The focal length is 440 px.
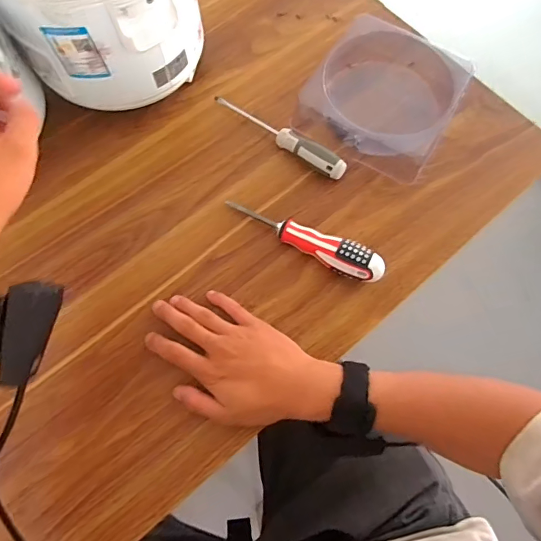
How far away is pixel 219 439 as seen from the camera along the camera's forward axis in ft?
1.429

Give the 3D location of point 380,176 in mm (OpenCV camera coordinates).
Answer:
(129, -111, 507)

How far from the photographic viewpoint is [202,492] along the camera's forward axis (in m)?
1.047

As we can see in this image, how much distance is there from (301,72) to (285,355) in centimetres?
36.1

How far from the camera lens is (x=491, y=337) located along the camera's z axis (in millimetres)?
1656

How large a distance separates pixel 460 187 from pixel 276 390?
319 millimetres

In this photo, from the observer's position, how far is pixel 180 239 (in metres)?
0.504

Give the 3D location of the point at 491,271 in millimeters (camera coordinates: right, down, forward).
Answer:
(785, -1, 1569)

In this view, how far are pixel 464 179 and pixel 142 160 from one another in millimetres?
389

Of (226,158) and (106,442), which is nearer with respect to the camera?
(106,442)

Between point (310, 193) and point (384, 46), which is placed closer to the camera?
point (310, 193)

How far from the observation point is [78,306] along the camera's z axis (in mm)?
472

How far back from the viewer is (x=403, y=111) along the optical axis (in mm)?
566

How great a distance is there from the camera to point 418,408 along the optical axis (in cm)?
38.8

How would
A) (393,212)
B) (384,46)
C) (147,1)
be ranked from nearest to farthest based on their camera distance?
(147,1) < (393,212) < (384,46)

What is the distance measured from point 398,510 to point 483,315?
126.1cm

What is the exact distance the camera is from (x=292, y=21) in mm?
583

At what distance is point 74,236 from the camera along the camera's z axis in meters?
0.495

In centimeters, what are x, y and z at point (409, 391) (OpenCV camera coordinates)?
(12.0, 10.3, 39.0)

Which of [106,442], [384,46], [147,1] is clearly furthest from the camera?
[384,46]

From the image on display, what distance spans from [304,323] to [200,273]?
0.124 metres

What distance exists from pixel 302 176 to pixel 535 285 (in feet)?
4.195

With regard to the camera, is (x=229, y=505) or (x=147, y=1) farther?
(x=229, y=505)
